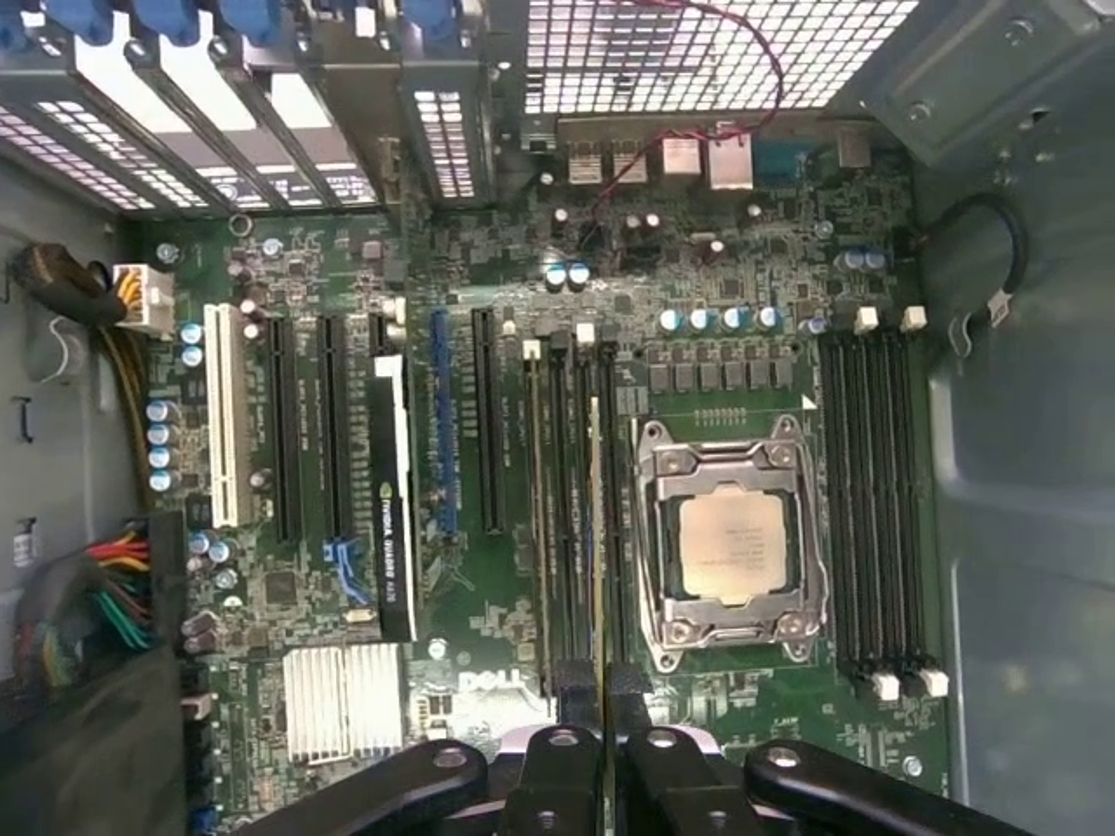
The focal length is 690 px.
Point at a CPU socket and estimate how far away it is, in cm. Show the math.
Pixel: (723, 542)
Edge pixels: (722, 443), (736, 645)
Apparent span = √((736 - 722)² + (645 - 443)²) = 202 px
Actual span ≈ 8.3 cm
Distance = focal length · actual span / apparent span = 690 · 8.3 / 202 = 28.4 cm
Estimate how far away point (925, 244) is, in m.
0.286
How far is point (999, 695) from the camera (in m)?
0.262
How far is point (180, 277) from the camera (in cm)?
27.7
